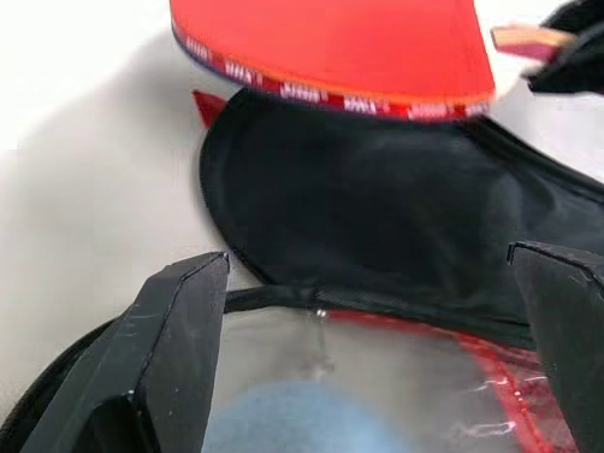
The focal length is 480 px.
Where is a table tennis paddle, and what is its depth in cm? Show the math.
Position in the image: (320, 51)
Endpoints: (171, 7), (486, 54)
Size in pixels = sqrt((486 - 171)**2 + (54 - 7)**2) = 318 px
Real size ~ 13.3 cm
Distance = focal length * real size / size in pixels = 480 * 13.3 / 318 = 20.1 cm
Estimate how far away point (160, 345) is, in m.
0.066
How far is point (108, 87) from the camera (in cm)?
27.7
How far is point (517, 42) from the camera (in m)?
0.203
